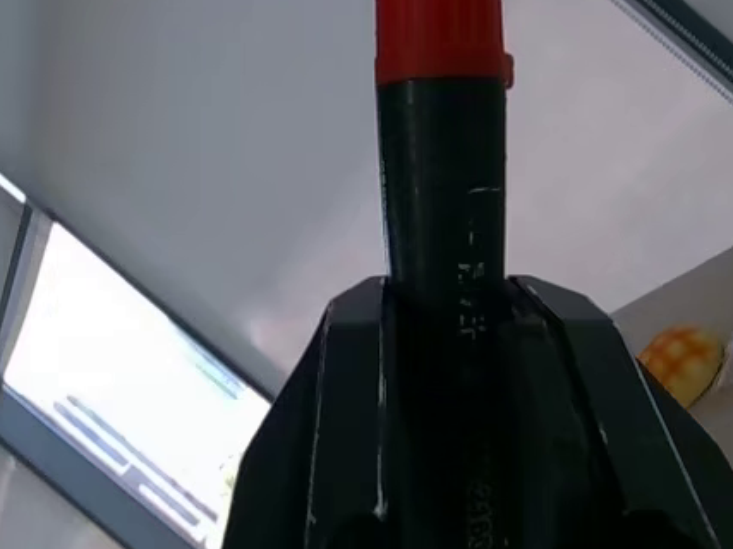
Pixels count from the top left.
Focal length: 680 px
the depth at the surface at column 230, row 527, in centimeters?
Around 6.4 cm
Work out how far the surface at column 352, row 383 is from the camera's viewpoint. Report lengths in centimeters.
Around 6.9 cm
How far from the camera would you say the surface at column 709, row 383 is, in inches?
Around 21.9 in
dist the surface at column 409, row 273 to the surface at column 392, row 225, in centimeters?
Around 0.7 cm
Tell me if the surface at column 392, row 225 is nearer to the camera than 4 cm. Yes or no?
No
